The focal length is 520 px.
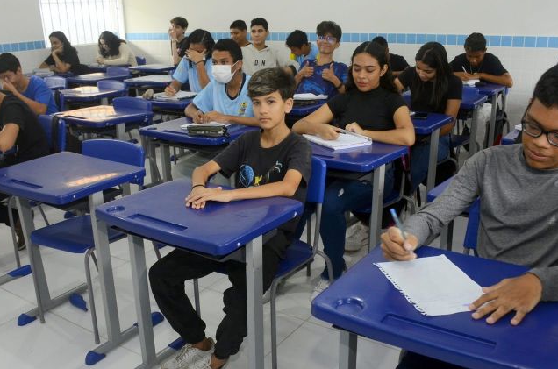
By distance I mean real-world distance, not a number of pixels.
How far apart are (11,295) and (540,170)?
257 cm

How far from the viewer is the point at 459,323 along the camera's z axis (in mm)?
1037

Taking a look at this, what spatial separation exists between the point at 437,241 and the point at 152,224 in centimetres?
223

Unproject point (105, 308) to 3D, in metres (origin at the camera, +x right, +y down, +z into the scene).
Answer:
(-0.74, 0.53, 2.21)

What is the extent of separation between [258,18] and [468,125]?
2.59 m

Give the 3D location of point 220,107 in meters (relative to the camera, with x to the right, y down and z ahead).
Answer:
(-0.37, -0.49, 3.33)

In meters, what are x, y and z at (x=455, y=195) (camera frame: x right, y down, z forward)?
(0.51, 0.03, 1.49)

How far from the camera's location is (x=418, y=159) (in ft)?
10.1

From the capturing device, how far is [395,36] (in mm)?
5603

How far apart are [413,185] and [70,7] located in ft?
20.1

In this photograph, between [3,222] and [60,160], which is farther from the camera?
[3,222]

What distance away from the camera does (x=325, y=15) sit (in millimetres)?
6036

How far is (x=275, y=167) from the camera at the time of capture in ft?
6.76

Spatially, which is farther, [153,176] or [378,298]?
[153,176]

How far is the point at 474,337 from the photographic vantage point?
99cm

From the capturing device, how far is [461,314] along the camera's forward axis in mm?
1070

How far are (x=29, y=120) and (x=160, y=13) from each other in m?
5.13

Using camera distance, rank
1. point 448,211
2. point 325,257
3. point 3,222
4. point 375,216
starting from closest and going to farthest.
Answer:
point 448,211
point 325,257
point 375,216
point 3,222

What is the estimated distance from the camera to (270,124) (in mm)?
2082

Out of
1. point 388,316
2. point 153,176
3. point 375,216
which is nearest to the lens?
point 388,316

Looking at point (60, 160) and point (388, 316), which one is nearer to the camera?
point (388, 316)

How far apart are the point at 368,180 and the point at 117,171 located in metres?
1.22

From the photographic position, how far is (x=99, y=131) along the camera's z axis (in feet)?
12.4
